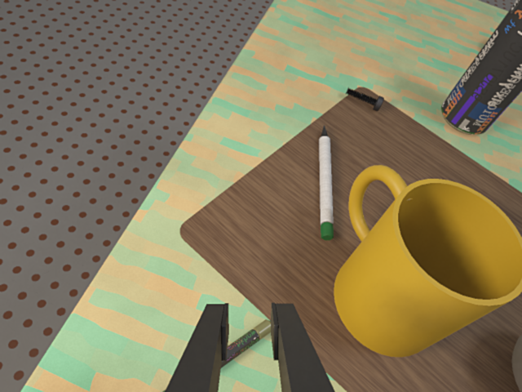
Tell me the sideways distance I'd have to cover to line up with the pen at [325, 187]. Answer: 62 mm right
tool tip to the mug at [443, 247], distance please Answer: 184 mm
how far left or right do the fingers have to go to be in line with the bolt at [366, 99] Answer: 118 mm right
What's the hand-relative offset to the pencil at [246, 341]? Answer: 2 mm left, then 58 mm down, then 96 mm forward
What's the end-effector-frame vertical offset between the gripper's line and the pen at [325, 187]? Answer: 27 mm up
